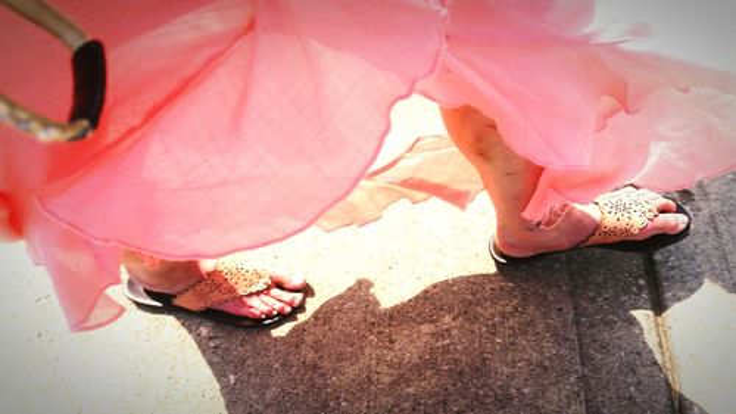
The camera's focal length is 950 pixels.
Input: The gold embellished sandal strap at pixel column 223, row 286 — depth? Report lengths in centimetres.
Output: Depth: 115.5 centimetres.
